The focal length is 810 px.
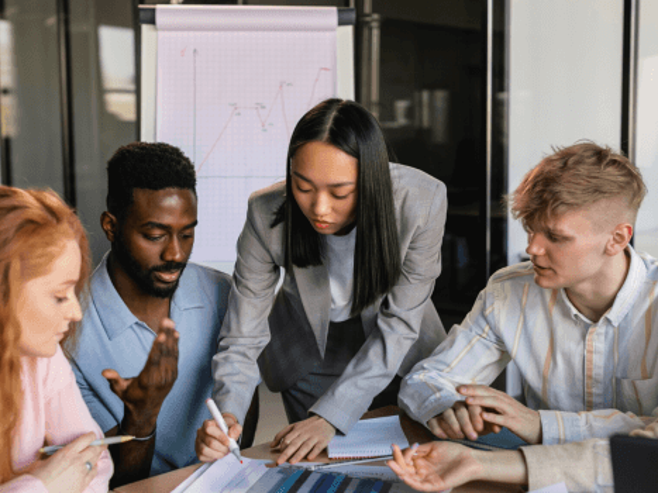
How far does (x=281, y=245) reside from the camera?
1834 millimetres

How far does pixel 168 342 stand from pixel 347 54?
1.61 metres

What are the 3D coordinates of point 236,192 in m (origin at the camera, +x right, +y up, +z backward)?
(-0.34, 0.20, -2.97)

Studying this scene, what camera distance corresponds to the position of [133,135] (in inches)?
188

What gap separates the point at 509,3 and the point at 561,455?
299 cm

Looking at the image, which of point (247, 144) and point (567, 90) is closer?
point (247, 144)

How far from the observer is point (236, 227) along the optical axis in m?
2.97

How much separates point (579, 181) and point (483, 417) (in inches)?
20.1

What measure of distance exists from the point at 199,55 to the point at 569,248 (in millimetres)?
1754

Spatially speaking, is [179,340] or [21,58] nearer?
[179,340]

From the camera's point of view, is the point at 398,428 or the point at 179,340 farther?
the point at 179,340

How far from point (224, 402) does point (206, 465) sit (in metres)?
0.28

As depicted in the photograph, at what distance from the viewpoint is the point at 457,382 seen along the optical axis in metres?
1.73

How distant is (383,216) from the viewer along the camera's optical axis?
172cm

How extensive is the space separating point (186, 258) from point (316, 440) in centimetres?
63

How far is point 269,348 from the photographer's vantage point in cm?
220

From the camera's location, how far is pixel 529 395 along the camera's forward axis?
1801 mm

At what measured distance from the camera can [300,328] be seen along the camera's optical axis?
6.87 feet

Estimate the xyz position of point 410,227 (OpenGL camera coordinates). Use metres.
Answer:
(0.18, 0.04, -1.79)

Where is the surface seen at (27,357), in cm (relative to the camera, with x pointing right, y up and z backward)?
(-51, -19, -139)

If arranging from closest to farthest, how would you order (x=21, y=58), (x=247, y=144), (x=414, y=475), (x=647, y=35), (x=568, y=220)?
(x=414, y=475), (x=568, y=220), (x=247, y=144), (x=647, y=35), (x=21, y=58)

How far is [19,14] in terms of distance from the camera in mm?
4622

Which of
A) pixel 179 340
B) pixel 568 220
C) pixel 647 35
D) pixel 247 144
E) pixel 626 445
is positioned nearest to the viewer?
pixel 626 445
